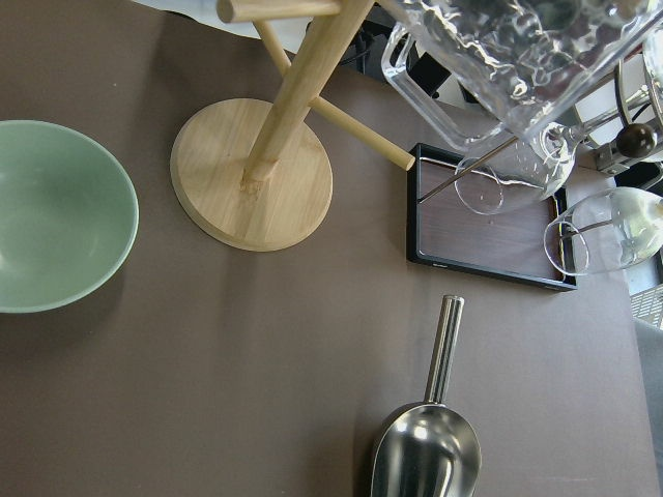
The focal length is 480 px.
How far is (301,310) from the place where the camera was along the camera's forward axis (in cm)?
42.4

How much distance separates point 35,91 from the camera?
1.289ft

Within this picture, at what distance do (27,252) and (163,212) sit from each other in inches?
4.02

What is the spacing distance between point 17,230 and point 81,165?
2.60 inches

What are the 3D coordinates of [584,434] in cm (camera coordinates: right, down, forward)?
(26.5, 19.7, 50.2)

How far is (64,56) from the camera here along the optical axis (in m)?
0.411

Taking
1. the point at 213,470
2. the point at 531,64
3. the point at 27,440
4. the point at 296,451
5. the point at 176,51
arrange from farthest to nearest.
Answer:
the point at 176,51, the point at 296,451, the point at 213,470, the point at 27,440, the point at 531,64

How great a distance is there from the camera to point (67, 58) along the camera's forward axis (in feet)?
1.349

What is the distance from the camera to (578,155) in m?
0.633

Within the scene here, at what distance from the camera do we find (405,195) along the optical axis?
50.8 cm

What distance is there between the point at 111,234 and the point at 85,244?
0.026 m

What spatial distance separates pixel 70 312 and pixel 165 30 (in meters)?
0.277

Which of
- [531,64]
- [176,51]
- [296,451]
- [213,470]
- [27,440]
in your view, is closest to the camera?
[531,64]

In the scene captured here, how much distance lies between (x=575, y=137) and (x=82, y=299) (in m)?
0.405

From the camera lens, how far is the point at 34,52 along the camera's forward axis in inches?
15.84

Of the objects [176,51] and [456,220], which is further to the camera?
[456,220]

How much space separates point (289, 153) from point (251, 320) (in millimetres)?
161

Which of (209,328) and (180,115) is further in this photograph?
(180,115)

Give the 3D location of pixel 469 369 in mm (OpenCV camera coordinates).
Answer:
(135, 121, 472)

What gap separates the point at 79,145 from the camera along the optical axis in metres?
0.342

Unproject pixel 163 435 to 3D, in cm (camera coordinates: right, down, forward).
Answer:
(-12.5, 13.9, 35.3)

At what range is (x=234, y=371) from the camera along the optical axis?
15.21 inches

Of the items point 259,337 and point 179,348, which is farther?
point 259,337
